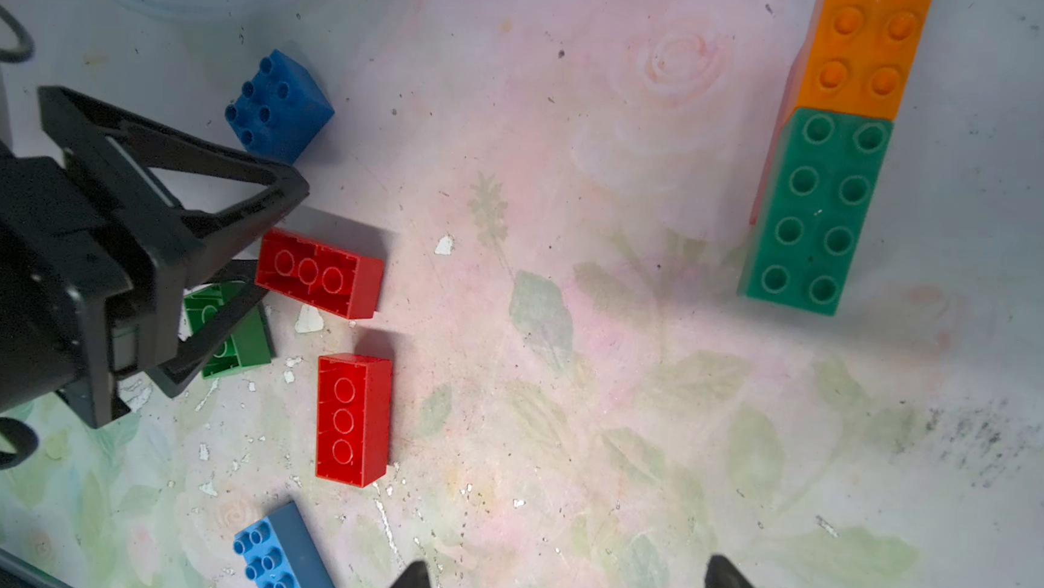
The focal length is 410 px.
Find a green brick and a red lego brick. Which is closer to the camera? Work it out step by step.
Green brick: at (832, 148), depth ≈ 14.5 cm
Red lego brick: at (331, 279), depth ≈ 22.0 cm
Depths: 14.5 < 22.0
Answer: green brick
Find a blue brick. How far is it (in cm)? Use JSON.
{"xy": [279, 113], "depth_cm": 21.9}
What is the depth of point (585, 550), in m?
0.219
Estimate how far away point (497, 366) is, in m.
0.223
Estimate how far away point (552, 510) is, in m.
0.222
